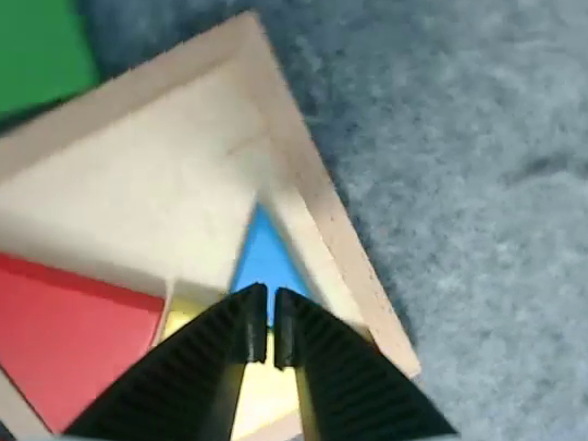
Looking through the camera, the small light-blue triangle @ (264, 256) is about 15.0 cm away.
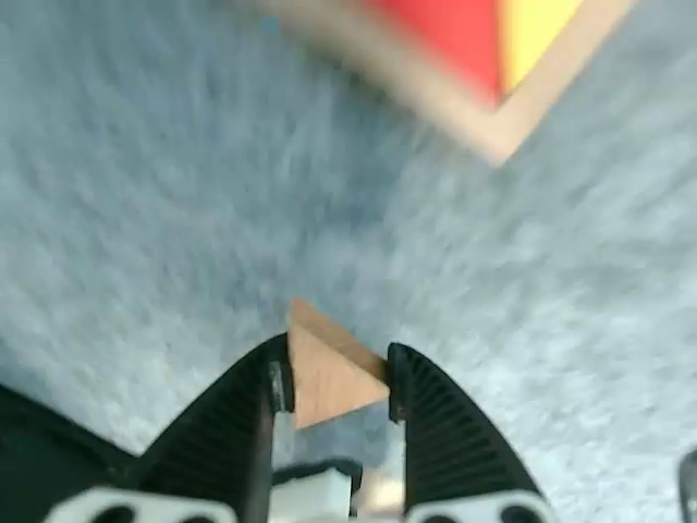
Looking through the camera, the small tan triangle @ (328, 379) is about 11.5 cm away.
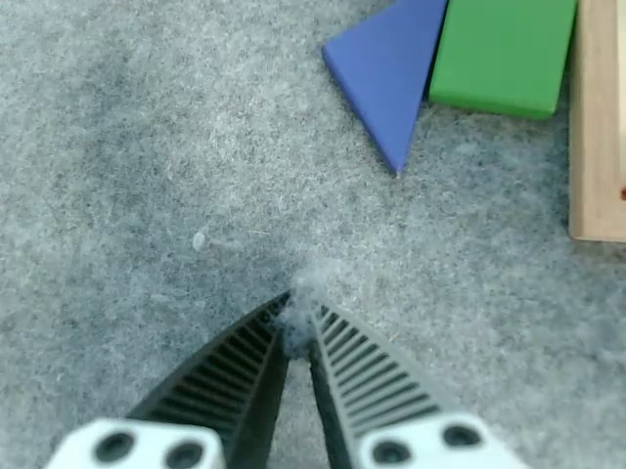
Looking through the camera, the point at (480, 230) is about 13.0 cm away.
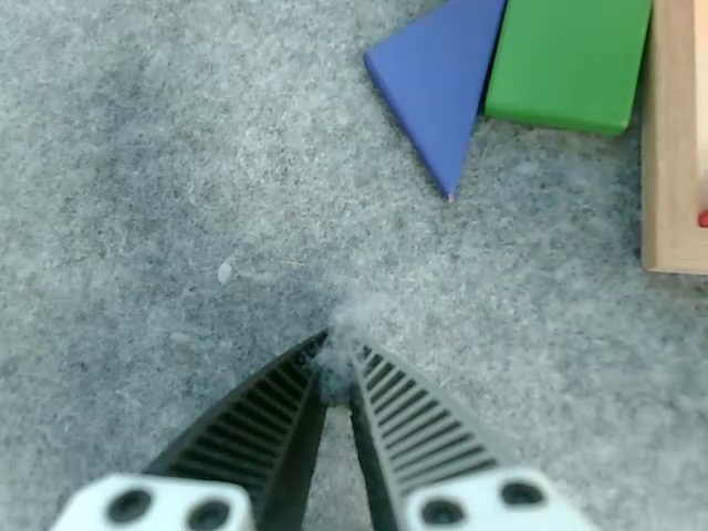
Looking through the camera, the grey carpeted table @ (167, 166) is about 15.5 cm away.
